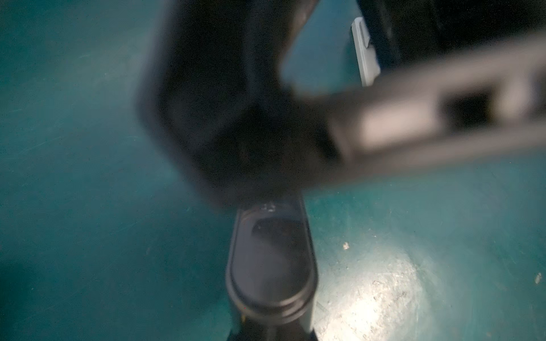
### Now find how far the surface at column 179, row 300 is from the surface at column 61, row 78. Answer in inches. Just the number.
9.8

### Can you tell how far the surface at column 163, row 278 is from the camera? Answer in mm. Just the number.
159

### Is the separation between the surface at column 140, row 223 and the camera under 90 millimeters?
No.

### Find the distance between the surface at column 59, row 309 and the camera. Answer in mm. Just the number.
148

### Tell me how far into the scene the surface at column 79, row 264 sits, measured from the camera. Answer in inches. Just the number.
6.2

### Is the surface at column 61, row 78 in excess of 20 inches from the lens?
No.

